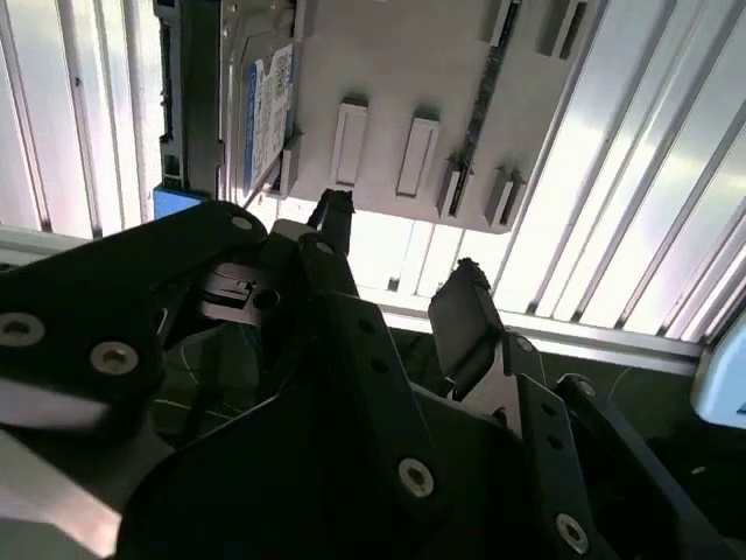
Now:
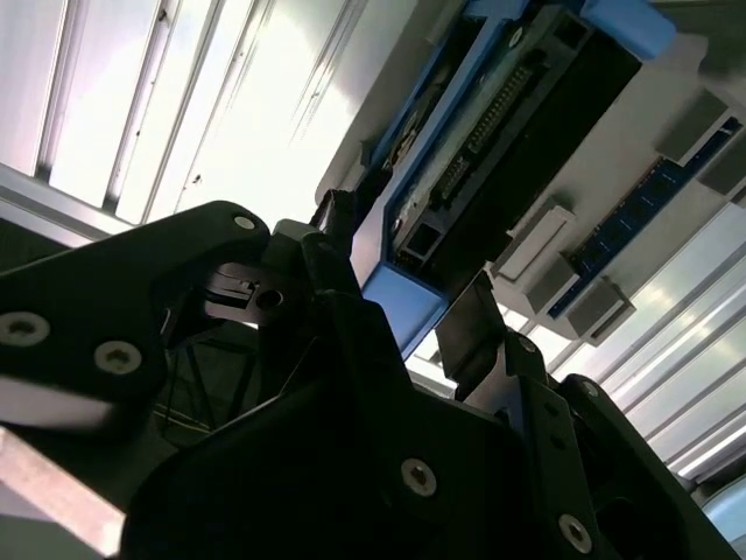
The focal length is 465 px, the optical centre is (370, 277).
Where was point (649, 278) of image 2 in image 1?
[545, 155]
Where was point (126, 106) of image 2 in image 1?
[78, 155]
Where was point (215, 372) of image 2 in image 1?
hidden
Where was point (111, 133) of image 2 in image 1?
[76, 179]
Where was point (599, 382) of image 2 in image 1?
[551, 268]
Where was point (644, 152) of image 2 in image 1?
[475, 45]
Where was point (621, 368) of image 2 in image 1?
[566, 248]
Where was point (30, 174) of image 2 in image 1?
[38, 228]
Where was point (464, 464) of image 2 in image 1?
on the gripper
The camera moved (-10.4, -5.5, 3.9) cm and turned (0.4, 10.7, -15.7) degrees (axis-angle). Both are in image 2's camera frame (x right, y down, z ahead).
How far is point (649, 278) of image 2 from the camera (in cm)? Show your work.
Match in image 1: (545, 155)
Lens distortion: small
Without the rotation = (545, 155) rotated by (-0.4, -10.7, 15.7) degrees = (476, 203)
Parallax in x = 476 - 649 = -173 px
Pixels from centre = 476 - 370 = 106 px
Depth = (focal length · move right - pixels from centre · move ahead) / parallax = (465 · (-10.4) - 106 · 3.9) / (-173) = (-4836 - 413.4) / (-173) = -5249.4 / (-173) = 30.3 cm
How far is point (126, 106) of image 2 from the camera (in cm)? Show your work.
Match in image 1: (78, 155)
Lens distortion: small
Without the rotation = (78, 155) rotated by (-0.4, -10.7, 15.7) degrees = (-5, 43)
Parallax in x = -5 - 126 = -131 px
Pixels from centre = -5 - 370 = -375 px
Depth = (focal length · move right - pixels from centre · move ahead) / parallax = (465 · (-10.4) - (-375) · 3.9) / (-131) = (-4836 - (-1462.5)) / (-131) = -3373.5 / (-131) = 25.8 cm
